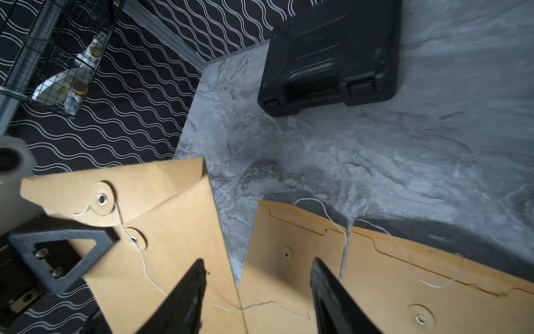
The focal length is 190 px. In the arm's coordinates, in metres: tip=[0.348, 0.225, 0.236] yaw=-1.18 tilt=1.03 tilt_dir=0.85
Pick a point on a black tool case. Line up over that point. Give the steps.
Black tool case: pixel (332, 61)
Going straight down, the gripper lands at: (354, 259)
Error right in the image ≈ 0.031 m (measured in the arm's xy plane; from this camera angle, the point appears left of the landing spot)
Error up in the image ≈ 0.267 m
Image right, in the arm's axes = (cos(yaw), sin(yaw)) = (cos(-1.18), sin(-1.18)) = (0.381, -0.925)
Image up, in the arm's axes = (-sin(yaw), cos(yaw)) = (0.925, 0.381)
Move = error right · image right + error up · image up = 0.031 · (0.381, -0.925) + 0.267 · (0.925, 0.381) = (0.259, 0.073) m
New position = tip + move = (0.348, 0.225) + (0.259, 0.073) = (0.607, 0.298) m
Distance to move = √(0.259² + 0.073²) = 0.269 m
Lined up to begin with (within 0.02 m)? 0.269 ≥ 0.02, so no
